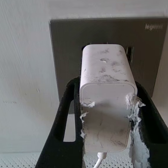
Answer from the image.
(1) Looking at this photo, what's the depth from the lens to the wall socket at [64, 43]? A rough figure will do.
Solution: It's 0.15 meters away.
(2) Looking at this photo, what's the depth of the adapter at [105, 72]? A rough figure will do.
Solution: It's 0.10 meters away.
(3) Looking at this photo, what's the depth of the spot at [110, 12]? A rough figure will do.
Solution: It's 0.15 meters away.
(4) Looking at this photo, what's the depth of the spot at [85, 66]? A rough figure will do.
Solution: It's 0.11 meters away.
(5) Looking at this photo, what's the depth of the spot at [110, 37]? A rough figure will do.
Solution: It's 0.15 meters away.
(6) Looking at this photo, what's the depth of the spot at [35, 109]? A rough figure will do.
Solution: It's 0.20 meters away.
